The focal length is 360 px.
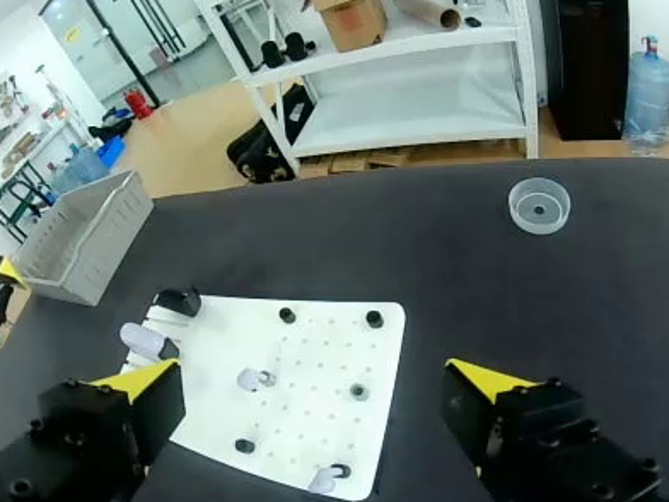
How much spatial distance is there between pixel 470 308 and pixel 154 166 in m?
2.966

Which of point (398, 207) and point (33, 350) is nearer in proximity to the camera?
point (398, 207)

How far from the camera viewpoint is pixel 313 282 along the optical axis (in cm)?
34.6

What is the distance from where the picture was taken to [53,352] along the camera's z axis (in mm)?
428

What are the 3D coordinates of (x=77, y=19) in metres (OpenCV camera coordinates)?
(-3.084, -2.783, 2.840)

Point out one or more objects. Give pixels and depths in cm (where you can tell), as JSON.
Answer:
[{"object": "case", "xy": [144, 340], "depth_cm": 30.1}, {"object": "clear cup", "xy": [536, 204]}]

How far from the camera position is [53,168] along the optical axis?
8.549ft

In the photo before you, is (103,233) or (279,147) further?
(279,147)

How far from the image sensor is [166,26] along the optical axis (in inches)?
116.82

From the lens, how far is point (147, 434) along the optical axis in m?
0.076

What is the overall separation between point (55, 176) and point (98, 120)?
2.064 metres

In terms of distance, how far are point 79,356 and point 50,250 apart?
385 mm

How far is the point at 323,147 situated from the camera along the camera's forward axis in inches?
64.81

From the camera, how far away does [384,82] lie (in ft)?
5.929

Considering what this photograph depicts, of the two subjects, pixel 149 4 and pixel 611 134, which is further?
pixel 149 4

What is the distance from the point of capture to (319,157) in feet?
5.852

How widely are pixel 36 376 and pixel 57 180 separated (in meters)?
2.824

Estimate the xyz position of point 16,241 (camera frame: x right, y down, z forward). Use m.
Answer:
(-3.256, -0.069, 2.632)
